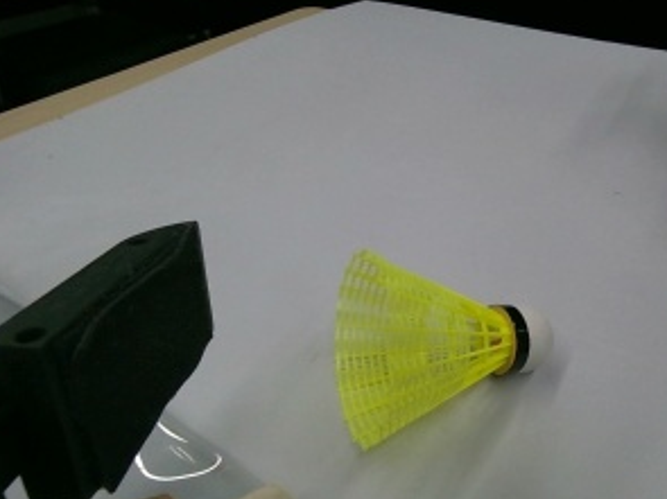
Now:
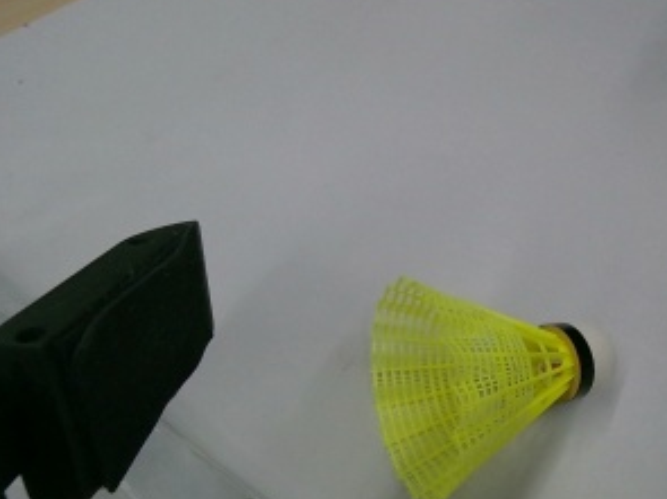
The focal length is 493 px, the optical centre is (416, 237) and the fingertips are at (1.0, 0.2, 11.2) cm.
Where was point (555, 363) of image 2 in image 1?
[495, 340]
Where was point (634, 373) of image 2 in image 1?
[577, 359]
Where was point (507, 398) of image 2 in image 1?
[449, 358]
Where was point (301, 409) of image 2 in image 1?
[271, 391]
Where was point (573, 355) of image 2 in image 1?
[511, 335]
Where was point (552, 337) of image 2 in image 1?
[496, 316]
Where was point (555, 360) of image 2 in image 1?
[495, 338]
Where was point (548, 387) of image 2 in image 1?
[487, 359]
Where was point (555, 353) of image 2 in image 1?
[495, 333]
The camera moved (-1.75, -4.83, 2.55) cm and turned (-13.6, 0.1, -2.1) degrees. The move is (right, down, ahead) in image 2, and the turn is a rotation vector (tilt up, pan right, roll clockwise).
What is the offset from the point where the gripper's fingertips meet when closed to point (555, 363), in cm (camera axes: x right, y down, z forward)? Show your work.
In image 1: (495, 340)
Lens distortion: small
With the camera's turn undone = (495, 340) rotated by (13.6, -0.1, 2.1) degrees = (491, 224)
Shift in y = 224 − 363 = -139 px
Pixels from centre = 224 − 237 = -13 px
Depth = (focal length × move down − pixels from centre × move ahead) ÷ shift = (493 × (-4.83) − (-13) × 2.55) ÷ (-139) = (-2381.19 − (-33.15)) ÷ (-139) = -2348.04 ÷ (-139) = 16.9 cm
Right of the camera = (x − centre x) × depth ÷ focal length = (555 − 416) × 16.9 ÷ 493 = 4.8 cm
Down from the camera = (y − centre y) × depth ÷ focal length = (363 − 237) × 16.9 ÷ 493 = 4.3 cm
Offset = (right, down, depth) − fingertips = (4.8, 4.3, 16.9) − (1.0, 0.2, 11.2) = (3.8, 4.1, 5.7) cm
Would the fingertips close on that exact spot? no
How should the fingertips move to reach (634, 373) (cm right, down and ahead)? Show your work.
In image 1: (577, 359)
Lens distortion: small
With the camera's turn undone = (577, 359) rotated by (13.6, -0.1, 2.1) degrees = (569, 245)
Shift in y = 245 − 373 = -128 px
Pixels from centre = 245 − 237 = 8 px
Depth = (focal length × move down − pixels from centre × move ahead) ÷ shift = (493 × (-4.83) − 8 × 2.55) ÷ (-128) = (-2381.19 − 20.4) ÷ (-128) = -2401.59 ÷ (-128) = 18.8 cm
Right of the camera = (x − centre x) × depth ÷ focal length = (634 − 416) × 18.8 ÷ 493 = 8.3 cm
Down from the camera = (y − centre y) × depth ÷ focal length = (373 − 237) × 18.8 ÷ 493 = 5.2 cm
Offset = (right, down, depth) − fingertips = (8.3, 5.2, 18.8) − (1.0, 0.2, 11.2) = (7.3, 5.0, 7.6) cm
Would the fingertips close on that exact spot? no
